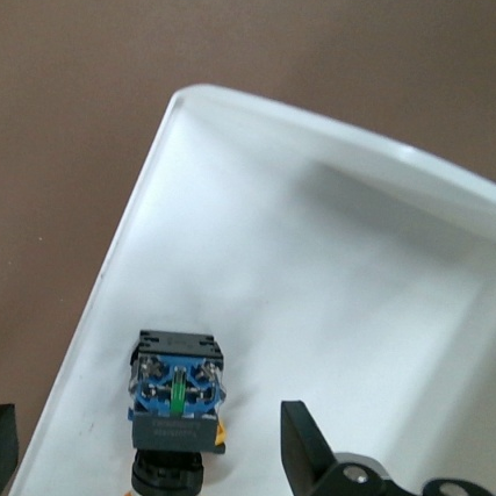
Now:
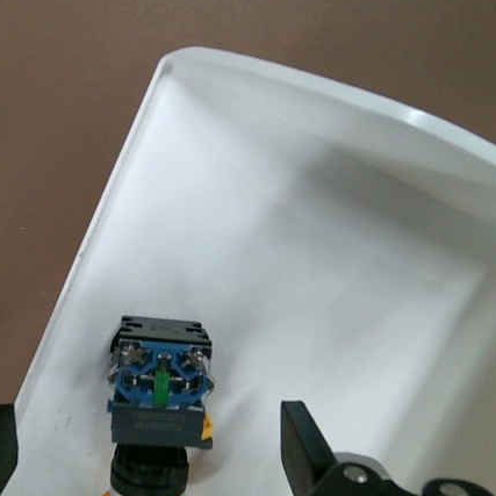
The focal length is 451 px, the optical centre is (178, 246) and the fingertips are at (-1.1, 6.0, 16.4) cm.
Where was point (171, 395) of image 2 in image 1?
[186, 404]
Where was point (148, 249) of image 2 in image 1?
[163, 268]
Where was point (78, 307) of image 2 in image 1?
[100, 322]
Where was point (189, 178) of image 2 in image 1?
[201, 202]
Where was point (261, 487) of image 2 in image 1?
[272, 488]
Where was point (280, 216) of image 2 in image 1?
[287, 235]
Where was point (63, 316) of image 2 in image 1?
[86, 331]
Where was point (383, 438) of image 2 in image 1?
[388, 439]
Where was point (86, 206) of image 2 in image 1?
[102, 217]
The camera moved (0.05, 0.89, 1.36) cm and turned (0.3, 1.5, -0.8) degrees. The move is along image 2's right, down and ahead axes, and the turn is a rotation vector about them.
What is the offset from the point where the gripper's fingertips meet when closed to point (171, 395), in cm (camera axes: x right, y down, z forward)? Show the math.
Match in image 1: (186, 404)
Lens distortion: small
Corrected for the turn = (186, 404) rotated by (-0.3, -1.5, 0.8) degrees = (172, 407)
Parallax in y = 407 − 395 = 12 px
Pixels from centre = 407 − 246 = 161 px
Depth = (focal length × move down − pixels from centre × move ahead) ÷ parallax = (451 × 0.89 − 161 × 1.36) ÷ 12 = (401.39 − 218.96) ÷ 12 = 182.43 ÷ 12 = 15.2 cm
Right of the camera = (x − centre x) × depth ÷ focal length = (171 − 178) × 15.2 ÷ 451 = -0.2 cm
Down from the camera = (y − centre y) × depth ÷ focal length = (395 − 246) × 15.2 ÷ 451 = 5.0 cm
Offset = (right, down, depth) − fingertips = (-0.2, 5.0, 15.2) − (-1.1, 6.0, 16.4) = (0.9, -1.0, -1.2) cm
Between the fingers? maybe
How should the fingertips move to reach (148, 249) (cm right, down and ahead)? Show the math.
Match in image 1: (163, 268)
Lens distortion: small
Corrected for the turn = (163, 268) rotated by (-0.3, -1.5, 0.8) degrees = (151, 270)
Parallax in y = 270 − 249 = 21 px
Pixels from centre = 270 − 246 = 24 px
Depth = (focal length × move down − pixels from centre × move ahead) ÷ parallax = (451 × 0.89 − 24 × 1.36) ÷ 21 = (401.39 − 32.64) ÷ 21 = 368.75 ÷ 21 = 17.6 cm
Right of the camera = (x − centre x) × depth ÷ focal length = (148 − 178) × 17.6 ÷ 451 = -1.2 cm
Down from the camera = (y − centre y) × depth ÷ focal length = (249 − 246) × 17.6 ÷ 451 = 0.1 cm
Offset = (right, down, depth) − fingertips = (-1.2, 0.1, 17.6) − (-1.1, 6.0, 16.4) = (-0.1, -5.9, 1.2) cm
Between the fingers? no
